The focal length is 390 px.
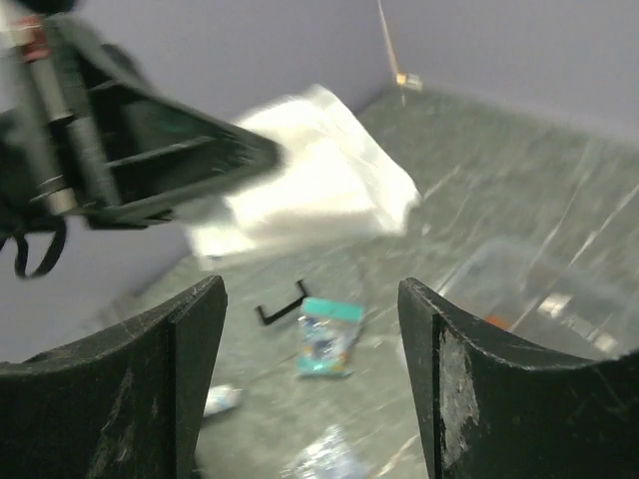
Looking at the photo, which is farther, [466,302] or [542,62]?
[542,62]

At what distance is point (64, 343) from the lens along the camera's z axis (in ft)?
2.283

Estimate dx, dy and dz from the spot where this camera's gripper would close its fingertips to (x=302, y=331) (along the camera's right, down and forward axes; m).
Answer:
(-0.030, 0.108, 0.365)

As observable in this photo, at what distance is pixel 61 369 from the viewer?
2.54 inches

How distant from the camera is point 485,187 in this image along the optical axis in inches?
23.74

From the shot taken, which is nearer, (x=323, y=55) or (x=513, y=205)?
(x=513, y=205)

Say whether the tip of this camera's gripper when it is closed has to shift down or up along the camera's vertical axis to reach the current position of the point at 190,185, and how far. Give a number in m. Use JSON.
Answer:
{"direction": "up", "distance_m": 0.040}

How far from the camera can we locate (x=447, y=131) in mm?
713

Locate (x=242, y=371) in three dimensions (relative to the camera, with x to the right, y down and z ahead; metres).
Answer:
(-0.118, 0.187, 0.543)

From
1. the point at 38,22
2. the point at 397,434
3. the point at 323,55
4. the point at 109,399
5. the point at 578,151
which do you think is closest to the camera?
the point at 109,399

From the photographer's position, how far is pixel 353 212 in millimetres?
174

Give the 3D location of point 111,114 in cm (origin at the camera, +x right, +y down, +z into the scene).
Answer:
(-9.9, -5.6, 17.9)

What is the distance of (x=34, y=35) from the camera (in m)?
0.177

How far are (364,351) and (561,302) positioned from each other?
0.791ft

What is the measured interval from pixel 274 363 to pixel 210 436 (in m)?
0.119

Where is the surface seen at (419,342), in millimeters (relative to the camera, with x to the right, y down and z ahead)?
(27, 30, 112)

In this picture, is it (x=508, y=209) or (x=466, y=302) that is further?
(x=508, y=209)

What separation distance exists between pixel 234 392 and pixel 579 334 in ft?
1.376

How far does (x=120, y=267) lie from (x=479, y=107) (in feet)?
2.353

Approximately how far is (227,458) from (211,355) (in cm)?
42.3

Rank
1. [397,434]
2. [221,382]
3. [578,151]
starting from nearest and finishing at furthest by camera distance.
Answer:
1. [397,434]
2. [221,382]
3. [578,151]

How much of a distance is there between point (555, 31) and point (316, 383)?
0.581 metres

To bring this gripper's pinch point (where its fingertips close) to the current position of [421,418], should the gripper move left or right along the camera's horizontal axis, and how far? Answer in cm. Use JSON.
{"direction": "right", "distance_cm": 3.1}

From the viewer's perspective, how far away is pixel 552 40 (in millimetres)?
554

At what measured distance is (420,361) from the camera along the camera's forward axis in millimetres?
111

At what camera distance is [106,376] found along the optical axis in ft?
0.229

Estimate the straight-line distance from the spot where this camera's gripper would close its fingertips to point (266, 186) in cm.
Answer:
5.6
